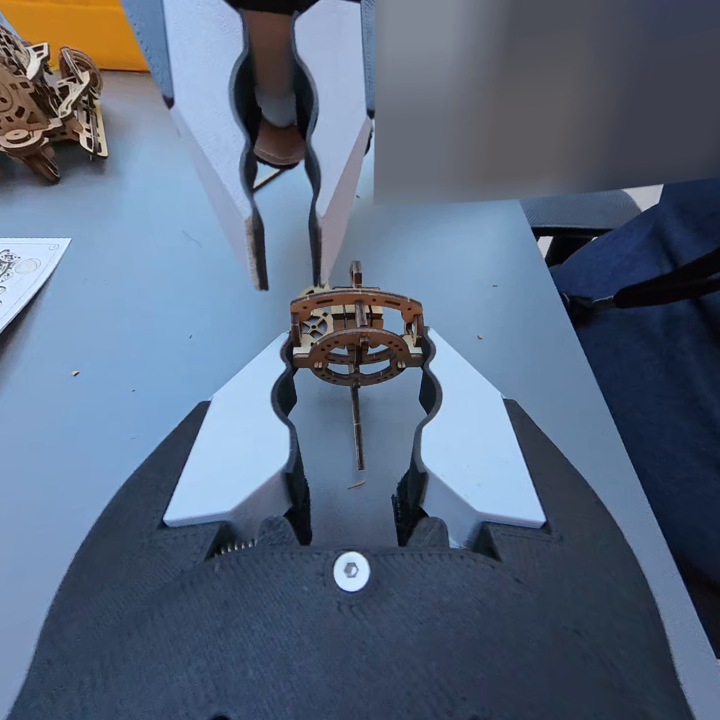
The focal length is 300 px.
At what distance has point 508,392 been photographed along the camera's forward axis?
179 mm

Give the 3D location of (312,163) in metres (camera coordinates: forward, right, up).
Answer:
(0.112, -0.017, 0.073)

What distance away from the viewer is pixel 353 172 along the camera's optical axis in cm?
11.6

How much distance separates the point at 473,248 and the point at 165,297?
22.3 centimetres

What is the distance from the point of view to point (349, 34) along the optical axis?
0.111 metres

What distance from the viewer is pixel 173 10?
0.331 ft

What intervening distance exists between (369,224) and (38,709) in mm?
259

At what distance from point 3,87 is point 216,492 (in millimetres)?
337

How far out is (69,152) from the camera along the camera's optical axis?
27.2cm

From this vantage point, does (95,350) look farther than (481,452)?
Yes

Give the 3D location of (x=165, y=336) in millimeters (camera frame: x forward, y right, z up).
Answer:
(189, -119, 15)

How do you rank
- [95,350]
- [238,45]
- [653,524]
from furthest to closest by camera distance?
[95,350]
[653,524]
[238,45]

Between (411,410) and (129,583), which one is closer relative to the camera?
(129,583)

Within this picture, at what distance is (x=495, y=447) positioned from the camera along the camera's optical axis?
0.076 metres

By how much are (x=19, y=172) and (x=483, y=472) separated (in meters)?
0.407

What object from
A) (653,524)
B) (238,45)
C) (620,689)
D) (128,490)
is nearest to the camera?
(620,689)

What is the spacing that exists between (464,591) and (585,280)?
28.1 centimetres

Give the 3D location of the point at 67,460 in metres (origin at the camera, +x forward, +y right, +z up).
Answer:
(0.154, -0.146, -0.050)

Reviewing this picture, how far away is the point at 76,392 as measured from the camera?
0.559 feet

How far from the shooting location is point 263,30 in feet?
0.413

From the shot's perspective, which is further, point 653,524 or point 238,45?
point 653,524

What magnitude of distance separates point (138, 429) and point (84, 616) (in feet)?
0.442

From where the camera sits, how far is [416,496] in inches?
3.04
